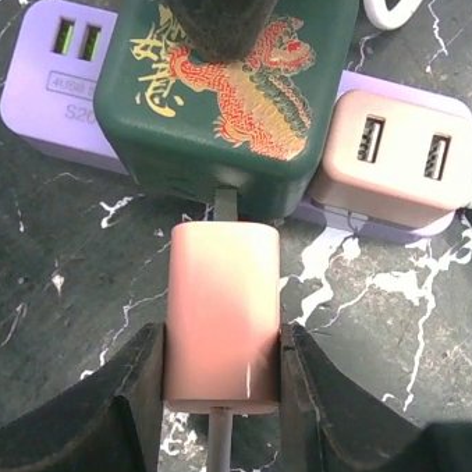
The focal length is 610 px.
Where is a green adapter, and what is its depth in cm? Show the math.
Position in the image: (215, 126)
Edge pixels: (108, 45), (333, 103)
Size in the image = sqrt((333 - 108)**2 + (103 - 45)**2) = 232 px
True size ~ 5.5 cm
Depth = focal length * true size / size in the image = 610 * 5.5 / 232 = 14.5 cm
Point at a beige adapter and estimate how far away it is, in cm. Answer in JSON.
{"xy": [398, 164], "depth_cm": 15.7}
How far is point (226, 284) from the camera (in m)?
0.138
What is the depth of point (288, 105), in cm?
14.1
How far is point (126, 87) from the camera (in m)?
0.141
